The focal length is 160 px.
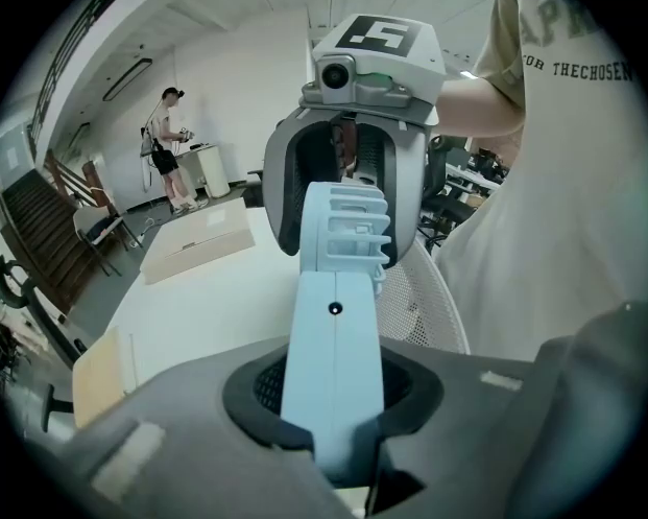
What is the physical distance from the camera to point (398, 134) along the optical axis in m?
0.081

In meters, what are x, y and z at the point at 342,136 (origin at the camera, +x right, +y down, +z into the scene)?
(0.016, -0.106, 0.113)

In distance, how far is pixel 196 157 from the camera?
1575mm

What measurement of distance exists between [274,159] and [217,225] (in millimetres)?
381

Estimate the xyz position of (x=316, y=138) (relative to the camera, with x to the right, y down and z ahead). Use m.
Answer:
(-0.006, -0.093, 0.103)

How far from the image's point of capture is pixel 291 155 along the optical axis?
97mm

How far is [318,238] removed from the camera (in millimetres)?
94

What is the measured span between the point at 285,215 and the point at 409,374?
11.5cm

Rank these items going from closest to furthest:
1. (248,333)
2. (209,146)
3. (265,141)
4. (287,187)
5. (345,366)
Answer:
(345,366)
(287,187)
(248,333)
(209,146)
(265,141)

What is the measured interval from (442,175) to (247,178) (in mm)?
2592

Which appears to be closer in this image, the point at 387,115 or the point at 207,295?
the point at 387,115

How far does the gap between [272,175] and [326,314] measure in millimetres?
94

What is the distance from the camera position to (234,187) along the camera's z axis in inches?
84.56

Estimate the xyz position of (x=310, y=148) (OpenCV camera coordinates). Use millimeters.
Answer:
(-11, -89, 110)

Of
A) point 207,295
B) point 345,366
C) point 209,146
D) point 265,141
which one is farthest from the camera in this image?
point 265,141

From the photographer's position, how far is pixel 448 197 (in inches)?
54.12

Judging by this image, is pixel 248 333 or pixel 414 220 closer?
pixel 414 220

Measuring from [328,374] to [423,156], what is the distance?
0.136m

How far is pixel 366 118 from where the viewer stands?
0.277 feet

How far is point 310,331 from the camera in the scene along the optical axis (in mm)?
79

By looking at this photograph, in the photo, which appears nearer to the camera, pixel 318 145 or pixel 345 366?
pixel 345 366

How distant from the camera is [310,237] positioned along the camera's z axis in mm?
94

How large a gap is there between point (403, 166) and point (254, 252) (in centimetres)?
38.7
